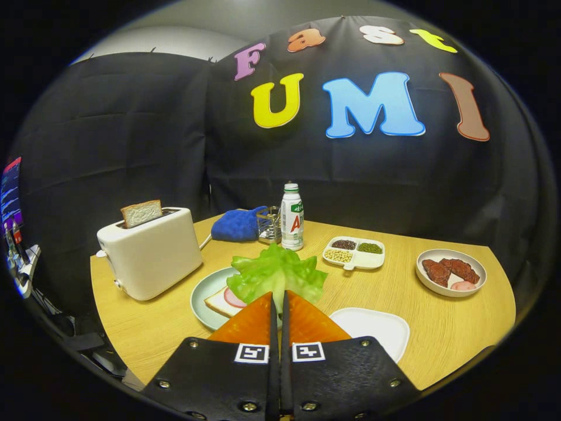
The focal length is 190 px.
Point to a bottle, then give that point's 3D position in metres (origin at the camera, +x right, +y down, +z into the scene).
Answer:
(291,217), at (0.030, 0.022, 0.506)

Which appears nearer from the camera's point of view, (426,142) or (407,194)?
(426,142)

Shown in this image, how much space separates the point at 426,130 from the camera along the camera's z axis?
0.411 m

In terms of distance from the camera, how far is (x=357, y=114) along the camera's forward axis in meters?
0.539

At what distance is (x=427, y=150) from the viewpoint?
0.437 m

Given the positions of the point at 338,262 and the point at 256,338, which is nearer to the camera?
the point at 256,338

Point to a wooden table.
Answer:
(445,327)

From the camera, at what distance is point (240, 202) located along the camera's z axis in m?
1.040

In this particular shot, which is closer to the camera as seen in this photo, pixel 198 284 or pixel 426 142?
pixel 198 284

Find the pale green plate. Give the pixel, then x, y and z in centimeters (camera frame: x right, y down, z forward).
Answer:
(201, 295), at (-15.7, 19.0, 31.7)

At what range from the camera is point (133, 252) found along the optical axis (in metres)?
0.264

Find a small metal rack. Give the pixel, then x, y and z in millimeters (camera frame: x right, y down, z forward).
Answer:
[269, 224], at (-36, 51, 593)

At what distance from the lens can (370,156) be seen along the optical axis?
0.564m

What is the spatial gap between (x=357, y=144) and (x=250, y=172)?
1.796 ft

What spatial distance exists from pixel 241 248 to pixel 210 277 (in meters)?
0.206

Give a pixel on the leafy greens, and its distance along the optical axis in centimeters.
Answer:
(276,273), 17.0 centimeters

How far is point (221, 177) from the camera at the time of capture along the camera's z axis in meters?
1.095

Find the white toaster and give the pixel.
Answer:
(150, 251)

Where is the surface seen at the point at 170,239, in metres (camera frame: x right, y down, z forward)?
(-0.230, 0.067, 0.347)

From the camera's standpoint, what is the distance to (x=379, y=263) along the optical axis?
404 millimetres

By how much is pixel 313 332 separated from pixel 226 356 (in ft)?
0.158

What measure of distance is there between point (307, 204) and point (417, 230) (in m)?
0.446

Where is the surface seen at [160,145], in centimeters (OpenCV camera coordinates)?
(-69.3, -43.9, 89.5)
